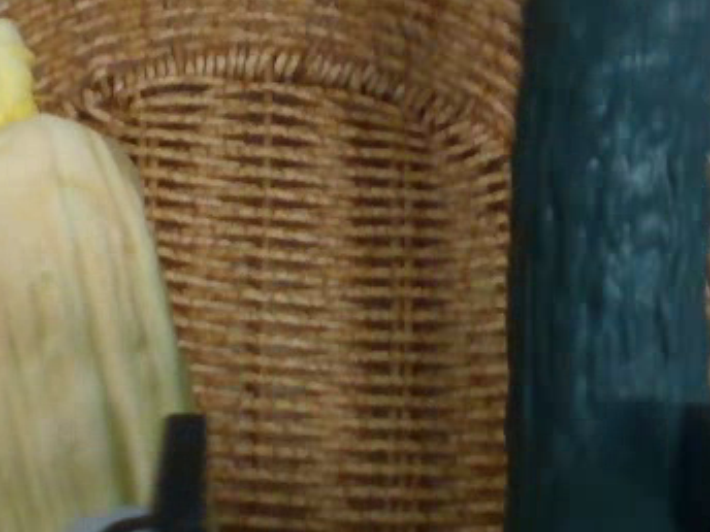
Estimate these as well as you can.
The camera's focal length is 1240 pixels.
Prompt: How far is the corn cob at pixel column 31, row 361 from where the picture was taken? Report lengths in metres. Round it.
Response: 0.22 metres.

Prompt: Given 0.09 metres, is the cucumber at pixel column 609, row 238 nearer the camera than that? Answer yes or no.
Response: No.

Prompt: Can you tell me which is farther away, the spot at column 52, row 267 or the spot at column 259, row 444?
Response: The spot at column 259, row 444.

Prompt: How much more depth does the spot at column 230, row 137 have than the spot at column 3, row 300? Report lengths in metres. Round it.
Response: 0.07 metres.

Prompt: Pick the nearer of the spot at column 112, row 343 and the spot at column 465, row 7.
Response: The spot at column 112, row 343.

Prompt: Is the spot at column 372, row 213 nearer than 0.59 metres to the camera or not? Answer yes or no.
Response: Yes.

